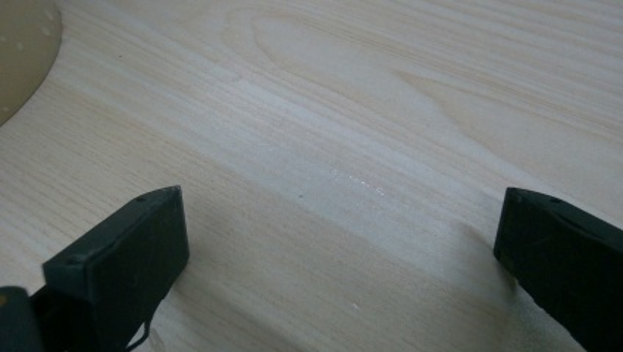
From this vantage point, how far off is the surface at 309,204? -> about 105 millimetres
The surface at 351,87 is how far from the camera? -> about 127 millimetres
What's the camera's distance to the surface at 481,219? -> about 102 millimetres
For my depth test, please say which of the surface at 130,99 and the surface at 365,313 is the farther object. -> the surface at 130,99
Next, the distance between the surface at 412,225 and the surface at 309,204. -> about 33 millimetres
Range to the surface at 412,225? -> about 101 millimetres
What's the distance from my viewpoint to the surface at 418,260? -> about 96 millimetres
